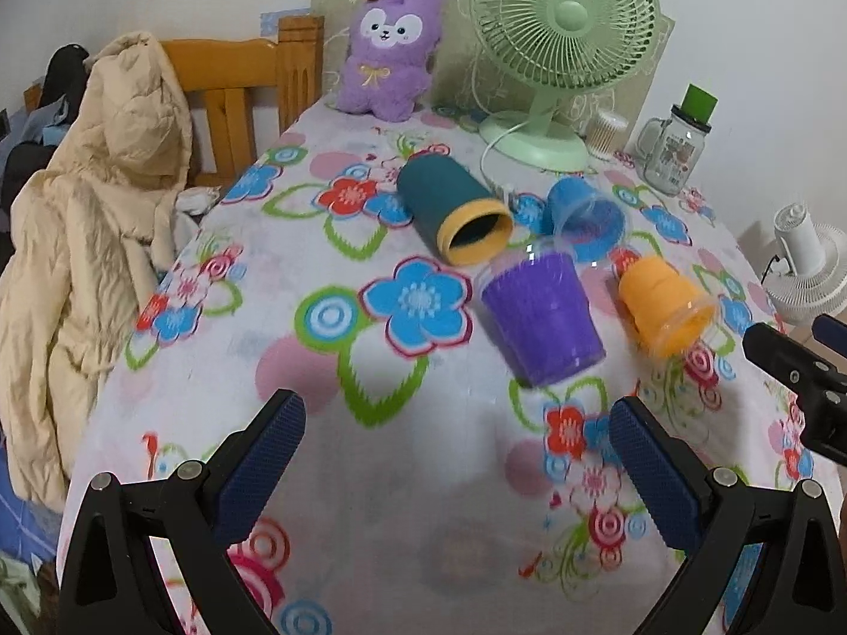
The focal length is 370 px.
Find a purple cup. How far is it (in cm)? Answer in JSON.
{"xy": [540, 319], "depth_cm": 20.6}
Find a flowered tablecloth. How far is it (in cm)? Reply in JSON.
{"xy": [342, 372], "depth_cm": 22.3}
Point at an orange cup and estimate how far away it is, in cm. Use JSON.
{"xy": [665, 304], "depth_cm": 24.8}
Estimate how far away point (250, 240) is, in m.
0.285
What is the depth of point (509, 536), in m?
0.170
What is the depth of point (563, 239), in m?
0.358
